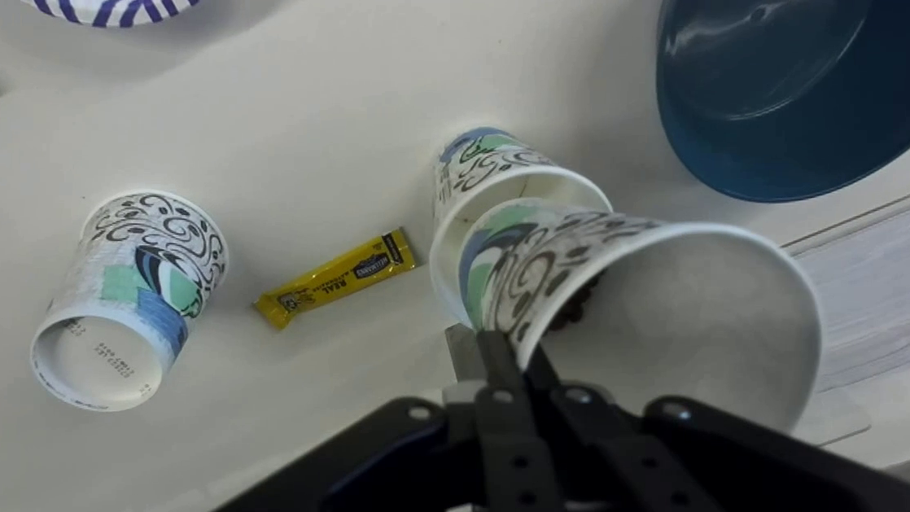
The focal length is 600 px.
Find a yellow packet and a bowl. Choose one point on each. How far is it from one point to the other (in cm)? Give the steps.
Yellow packet: pixel (382, 259), depth: about 39.2 cm
Bowl: pixel (786, 80), depth: about 35.8 cm
Gap in the image plane: about 26.5 cm
Depth gap = 39.2 - 35.8 = 3.4 cm
Straight-line distance = sqrt(gap in the image plane^2 + depth gap^2) = sqrt(26.5^2 + 3.4^2) = 26.7 cm
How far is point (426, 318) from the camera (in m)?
0.43
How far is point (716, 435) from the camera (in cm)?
11.2
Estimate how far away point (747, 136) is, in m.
0.36
